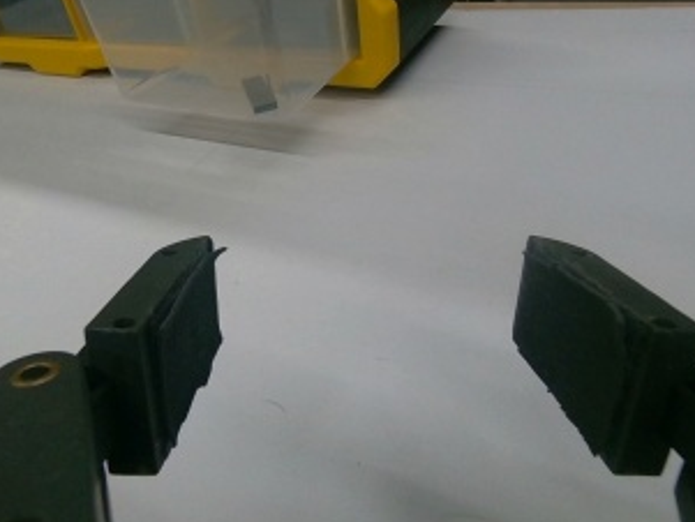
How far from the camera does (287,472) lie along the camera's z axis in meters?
0.134

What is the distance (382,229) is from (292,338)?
65 mm

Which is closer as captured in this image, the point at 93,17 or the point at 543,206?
the point at 543,206

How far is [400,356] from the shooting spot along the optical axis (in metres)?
0.160

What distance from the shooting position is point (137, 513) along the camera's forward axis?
0.421ft

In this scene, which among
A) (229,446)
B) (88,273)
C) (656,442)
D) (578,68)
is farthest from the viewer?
(578,68)

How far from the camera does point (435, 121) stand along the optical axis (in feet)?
0.902

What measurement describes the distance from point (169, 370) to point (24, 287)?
6.42 inches

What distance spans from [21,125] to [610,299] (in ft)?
1.227

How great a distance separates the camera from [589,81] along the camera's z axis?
0.968 feet

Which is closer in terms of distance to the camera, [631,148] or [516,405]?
[516,405]

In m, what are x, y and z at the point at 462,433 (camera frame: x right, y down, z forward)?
(0.032, 0.047, 0.139)

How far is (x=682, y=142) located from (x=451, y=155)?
0.106m

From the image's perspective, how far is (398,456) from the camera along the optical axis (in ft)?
0.444

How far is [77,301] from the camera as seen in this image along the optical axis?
191mm

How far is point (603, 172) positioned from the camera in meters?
0.227

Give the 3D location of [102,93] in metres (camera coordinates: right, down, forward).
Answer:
(-0.181, -0.124, 0.360)

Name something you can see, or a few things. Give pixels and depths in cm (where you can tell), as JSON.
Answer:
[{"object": "clear drawer", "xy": [220, 40]}, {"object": "yellow box", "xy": [375, 40], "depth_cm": 27.4}]
